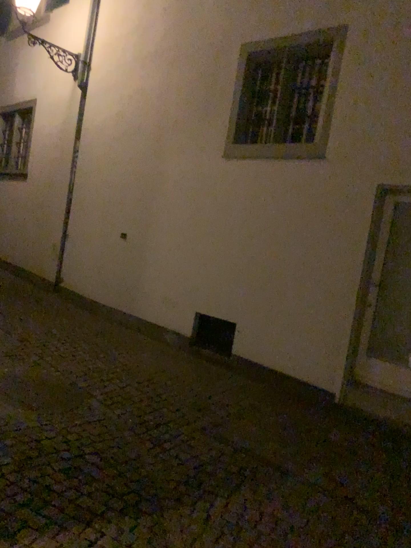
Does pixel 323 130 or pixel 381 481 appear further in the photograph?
pixel 323 130

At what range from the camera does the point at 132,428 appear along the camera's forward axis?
11.5ft

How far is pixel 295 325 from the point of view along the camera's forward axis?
457 centimetres

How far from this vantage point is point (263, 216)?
4863 millimetres

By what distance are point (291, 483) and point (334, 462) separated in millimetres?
502

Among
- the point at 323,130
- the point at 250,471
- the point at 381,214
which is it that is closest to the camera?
the point at 250,471

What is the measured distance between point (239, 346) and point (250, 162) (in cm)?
201

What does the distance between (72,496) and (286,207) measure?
3.29 metres

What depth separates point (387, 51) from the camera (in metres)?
4.14

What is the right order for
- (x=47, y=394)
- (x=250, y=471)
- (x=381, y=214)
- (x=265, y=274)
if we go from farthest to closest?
(x=265, y=274) → (x=381, y=214) → (x=47, y=394) → (x=250, y=471)

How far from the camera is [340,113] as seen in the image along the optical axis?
4.40 metres

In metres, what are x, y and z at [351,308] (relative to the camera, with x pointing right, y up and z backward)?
(1.38, -0.38, -4.30)

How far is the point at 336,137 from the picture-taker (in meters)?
4.42

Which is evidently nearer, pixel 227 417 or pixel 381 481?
pixel 381 481

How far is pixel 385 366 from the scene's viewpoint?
4250 mm

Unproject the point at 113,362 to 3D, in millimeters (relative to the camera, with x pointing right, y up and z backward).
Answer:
(-979, -1005, -4879)

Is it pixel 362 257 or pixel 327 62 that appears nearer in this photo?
pixel 362 257

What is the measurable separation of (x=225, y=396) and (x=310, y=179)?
89.9 inches

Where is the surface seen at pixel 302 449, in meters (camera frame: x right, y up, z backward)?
(0.74, -1.39, -3.48)

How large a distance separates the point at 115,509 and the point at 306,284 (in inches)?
110

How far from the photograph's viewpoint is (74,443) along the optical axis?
10.3 feet

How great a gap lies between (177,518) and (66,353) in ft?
9.14

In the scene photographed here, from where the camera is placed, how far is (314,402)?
4.33 metres
